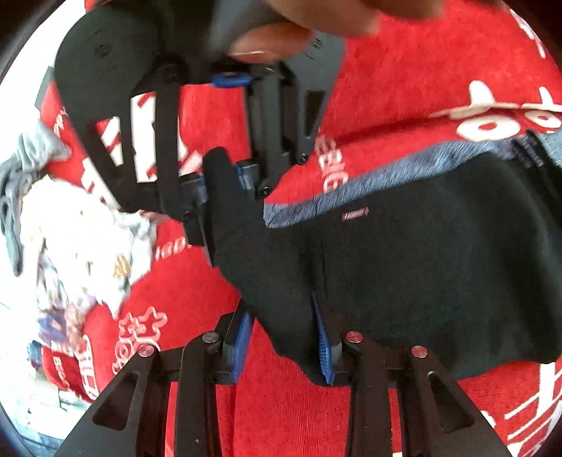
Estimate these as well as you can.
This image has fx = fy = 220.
Let me know the depth of pixel (352, 66). Tell me briefly.
Pixel (352, 66) sits about 7.6 inches away.
How far back from the lens is the red blanket at (404, 70)? Tell me briefly.
Roughly 7.0 inches from the viewpoint.
Compared with pixel (318, 255), is pixel (370, 404) farther from the camera?
No
Depth-wise, pixel (345, 288) or pixel (377, 322): which comes first? Tell me briefly.
That's pixel (377, 322).
What's the distance to pixel (287, 217) from the camera position? Tell me briefly.
Approximately 8.8 inches.
How far is it from the red blanket at (404, 70) over to pixel (287, 217)? Tell me briefly.
I get 9.6 inches.
Give me the depth of pixel (229, 180). Tell me briefly.
4.9 inches or so.
